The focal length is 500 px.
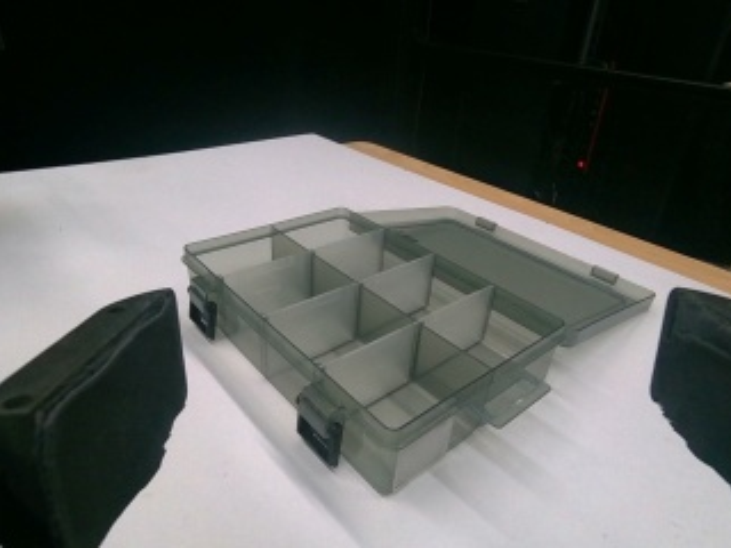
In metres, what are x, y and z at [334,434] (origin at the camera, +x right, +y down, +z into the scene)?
(-0.013, 0.068, 0.210)

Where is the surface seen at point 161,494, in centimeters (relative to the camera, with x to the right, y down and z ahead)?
(-8.5, 9.2, 20.6)

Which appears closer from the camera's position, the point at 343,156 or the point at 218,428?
the point at 218,428

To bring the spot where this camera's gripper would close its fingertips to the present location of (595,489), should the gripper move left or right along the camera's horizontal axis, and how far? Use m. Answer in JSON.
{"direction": "right", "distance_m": 0.094}

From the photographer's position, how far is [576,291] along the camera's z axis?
37.1 centimetres

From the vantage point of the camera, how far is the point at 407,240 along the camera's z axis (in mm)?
340

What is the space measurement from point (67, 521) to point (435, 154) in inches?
63.50

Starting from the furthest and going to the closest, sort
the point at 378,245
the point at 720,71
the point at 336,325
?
the point at 720,71 > the point at 378,245 > the point at 336,325

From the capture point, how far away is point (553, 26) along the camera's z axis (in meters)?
1.498

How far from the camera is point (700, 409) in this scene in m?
0.076

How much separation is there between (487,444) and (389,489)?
60 mm

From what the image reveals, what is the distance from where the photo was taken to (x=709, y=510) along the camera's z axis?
0.218 meters

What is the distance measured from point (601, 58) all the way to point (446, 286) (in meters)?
1.613

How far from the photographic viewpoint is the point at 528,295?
0.365 meters

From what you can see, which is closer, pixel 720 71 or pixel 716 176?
pixel 720 71

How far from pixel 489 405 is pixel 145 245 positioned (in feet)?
0.992

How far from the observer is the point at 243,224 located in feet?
1.470

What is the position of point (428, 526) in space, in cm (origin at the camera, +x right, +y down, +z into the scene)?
(2.6, 10.3, 20.2)

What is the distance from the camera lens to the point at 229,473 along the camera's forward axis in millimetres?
217

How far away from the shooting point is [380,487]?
21.1 cm

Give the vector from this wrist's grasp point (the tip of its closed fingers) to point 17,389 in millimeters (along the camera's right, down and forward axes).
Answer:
(-51, 7, -54)

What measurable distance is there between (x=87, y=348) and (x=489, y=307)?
9.96 inches

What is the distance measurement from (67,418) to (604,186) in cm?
194.5

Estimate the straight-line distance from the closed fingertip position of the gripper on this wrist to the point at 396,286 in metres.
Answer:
0.197

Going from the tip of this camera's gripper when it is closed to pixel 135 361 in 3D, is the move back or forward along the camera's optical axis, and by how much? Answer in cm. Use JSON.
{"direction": "back", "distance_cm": 4.0}

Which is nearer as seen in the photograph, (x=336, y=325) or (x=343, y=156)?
(x=336, y=325)

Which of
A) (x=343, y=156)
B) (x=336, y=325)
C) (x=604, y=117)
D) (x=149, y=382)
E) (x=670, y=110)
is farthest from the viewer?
(x=604, y=117)
